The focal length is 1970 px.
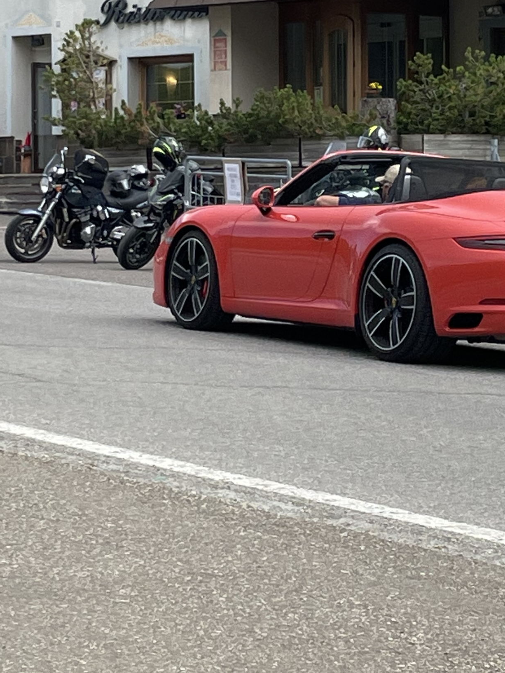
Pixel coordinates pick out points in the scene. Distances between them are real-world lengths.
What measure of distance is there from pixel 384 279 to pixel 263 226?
52.7 inches

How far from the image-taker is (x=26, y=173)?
43.6 meters

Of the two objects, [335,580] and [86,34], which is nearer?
[335,580]

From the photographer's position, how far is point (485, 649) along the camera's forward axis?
5.29m

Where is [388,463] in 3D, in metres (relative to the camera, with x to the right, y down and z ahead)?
(0.57, 0.53, 8.33)

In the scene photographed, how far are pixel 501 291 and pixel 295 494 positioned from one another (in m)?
4.44

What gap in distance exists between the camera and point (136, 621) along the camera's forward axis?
18.3ft

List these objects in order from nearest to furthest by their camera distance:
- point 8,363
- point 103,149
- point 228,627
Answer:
point 228,627, point 8,363, point 103,149

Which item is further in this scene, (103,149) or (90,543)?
(103,149)

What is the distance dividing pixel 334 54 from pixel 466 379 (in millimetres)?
27574

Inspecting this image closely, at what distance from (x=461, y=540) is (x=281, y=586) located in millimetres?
905

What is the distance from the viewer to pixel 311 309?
12968 millimetres

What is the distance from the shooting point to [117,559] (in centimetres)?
637

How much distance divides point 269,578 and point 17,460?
2408mm

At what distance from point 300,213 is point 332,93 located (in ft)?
84.0

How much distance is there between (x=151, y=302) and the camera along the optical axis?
17145 mm

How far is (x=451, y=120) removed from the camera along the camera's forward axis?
32.0 m

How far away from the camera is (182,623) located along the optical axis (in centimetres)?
555

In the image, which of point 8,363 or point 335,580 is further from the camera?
point 8,363

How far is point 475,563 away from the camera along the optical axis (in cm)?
631

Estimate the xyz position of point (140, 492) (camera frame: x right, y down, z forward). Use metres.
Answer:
(-0.42, 0.59, 7.50)

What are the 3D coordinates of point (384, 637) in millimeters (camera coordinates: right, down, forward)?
(360, 817, 5399)

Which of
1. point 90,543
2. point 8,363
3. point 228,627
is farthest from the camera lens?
point 8,363
